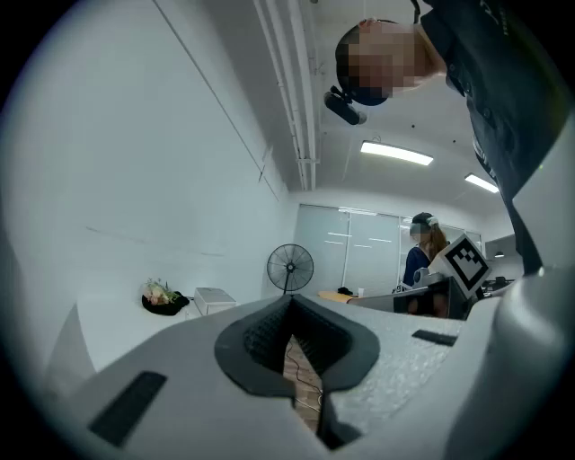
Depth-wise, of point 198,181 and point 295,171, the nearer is point 198,181.
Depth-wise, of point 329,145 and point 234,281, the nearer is point 234,281.
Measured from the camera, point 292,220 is 2.86 m away.
